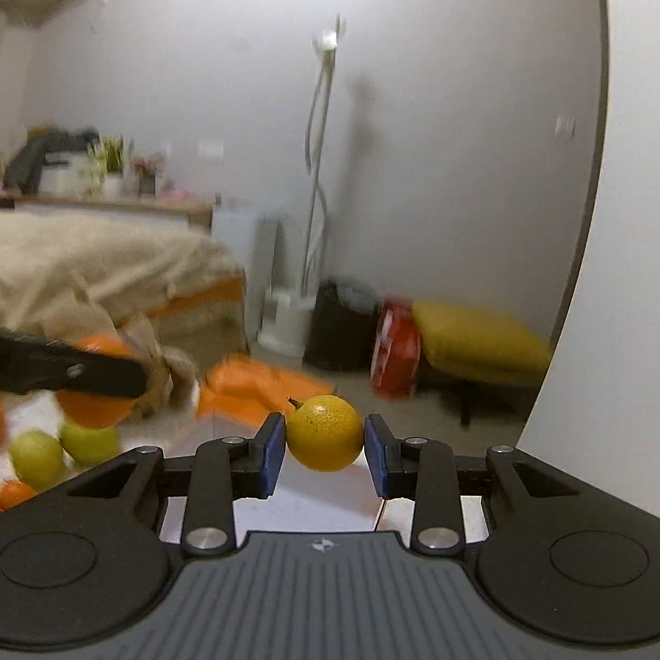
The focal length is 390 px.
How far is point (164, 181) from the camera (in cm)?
203.9
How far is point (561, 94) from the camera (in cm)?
136.0
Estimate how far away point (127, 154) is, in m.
1.93
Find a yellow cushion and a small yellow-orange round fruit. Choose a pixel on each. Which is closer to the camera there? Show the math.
Yellow cushion: pixel (481, 344), depth ≈ 138.5 cm
Small yellow-orange round fruit: pixel (325, 437), depth ≈ 12.8 cm
Depths: 12.8 < 138.5
Answer: small yellow-orange round fruit
